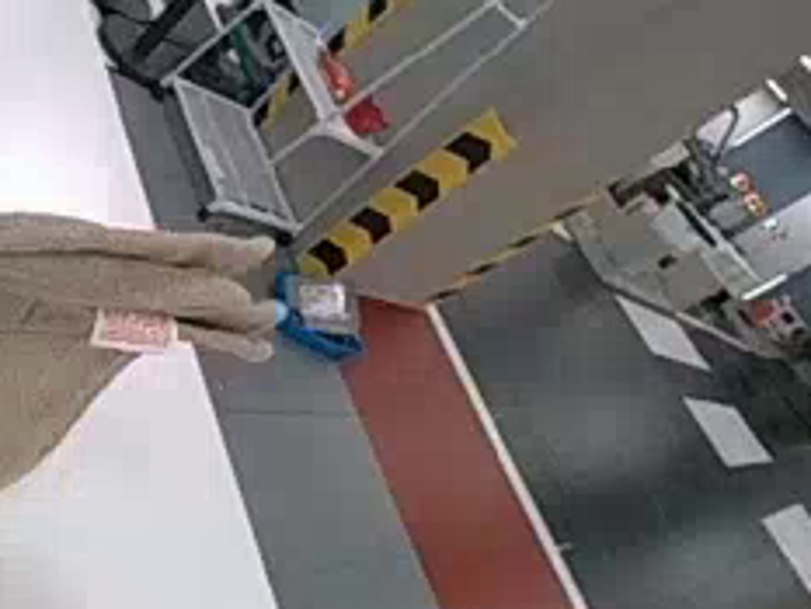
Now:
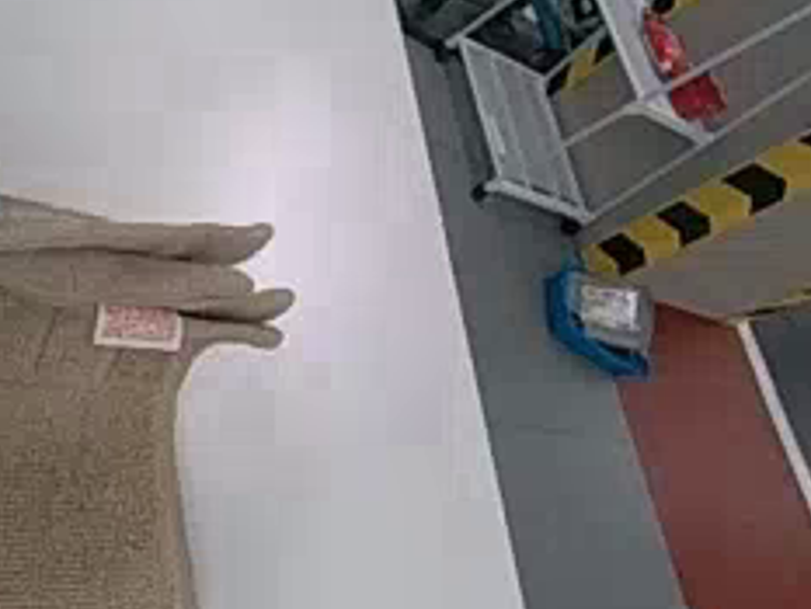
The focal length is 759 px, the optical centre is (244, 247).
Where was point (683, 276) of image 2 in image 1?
[377, 270]
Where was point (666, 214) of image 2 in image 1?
[358, 218]
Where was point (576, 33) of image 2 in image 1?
[272, 70]
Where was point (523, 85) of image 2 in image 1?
[233, 117]
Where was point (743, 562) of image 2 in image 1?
[450, 499]
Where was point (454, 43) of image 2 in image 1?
[167, 82]
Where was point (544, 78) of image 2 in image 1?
[250, 110]
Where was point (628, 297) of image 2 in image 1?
[336, 291]
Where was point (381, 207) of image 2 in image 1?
[94, 179]
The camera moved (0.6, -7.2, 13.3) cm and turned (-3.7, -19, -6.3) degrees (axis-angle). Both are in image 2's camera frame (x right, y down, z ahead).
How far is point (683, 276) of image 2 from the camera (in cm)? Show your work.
Same point in image 1: (377, 270)
Lens distortion: small
With the camera's turn undone = (377, 270) rotated by (3.7, 19, 6.3) degrees = (662, 252)
Parallax in y = 252 - 276 = -24 px
Pixels from centre = 252 - 247 = 5 px
Depth = (focal length * move down - pixels from centre * move ahead) / parallax = (759 * (-7.2) - 5 * 13.3) / (-24) = (-5464.8 - 66.5) / (-24) = -5531.3 / (-24) = 230.5 cm
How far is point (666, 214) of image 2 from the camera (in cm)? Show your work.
Same point in image 1: (358, 218)
Lens distortion: small
With the camera's turn undone = (358, 218) rotated by (3.7, 19, 6.3) degrees = (646, 191)
Parallax in y = 191 - 214 = -23 px
Pixels from centre = 191 - 247 = -56 px
Depth = (focal length * move down - pixels from centre * move ahead) / parallax = (759 * (-7.2) - (-56) * 13.3) / (-23) = (-5464.8 - (-744.8)) / (-23) = -4720 / (-23) = 205.2 cm
